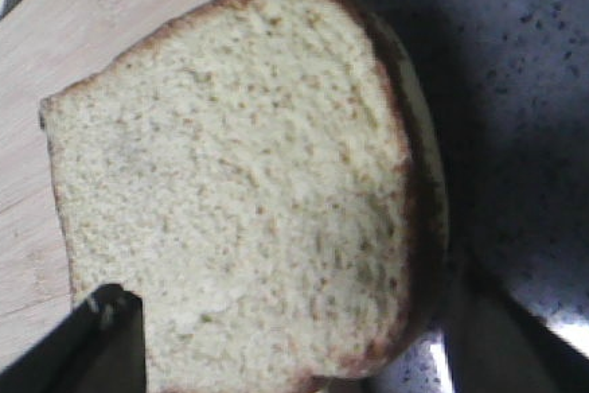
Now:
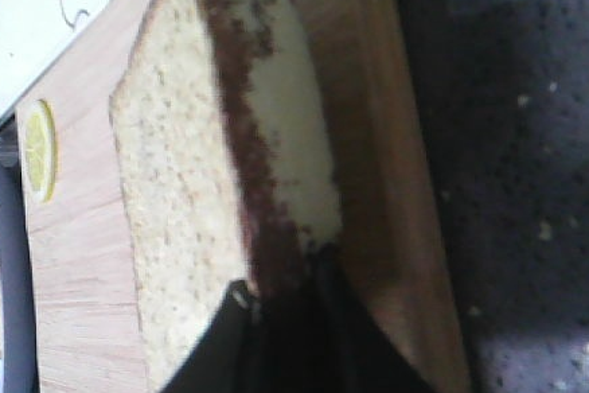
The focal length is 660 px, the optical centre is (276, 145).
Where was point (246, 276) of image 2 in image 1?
moved
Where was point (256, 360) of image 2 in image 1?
on the gripper
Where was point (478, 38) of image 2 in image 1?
hidden
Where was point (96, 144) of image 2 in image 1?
out of view
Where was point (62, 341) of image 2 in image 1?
out of view
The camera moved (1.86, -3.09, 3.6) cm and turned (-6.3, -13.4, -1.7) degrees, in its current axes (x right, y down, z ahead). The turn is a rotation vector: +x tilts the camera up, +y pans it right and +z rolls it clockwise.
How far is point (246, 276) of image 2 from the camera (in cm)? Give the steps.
Match in image 1: it moved, so can't triangulate
Depth ≈ 10.3 cm
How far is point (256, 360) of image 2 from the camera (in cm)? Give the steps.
Match in image 1: it moves with the camera, so can't triangulate
Depth ≈ 8.6 cm
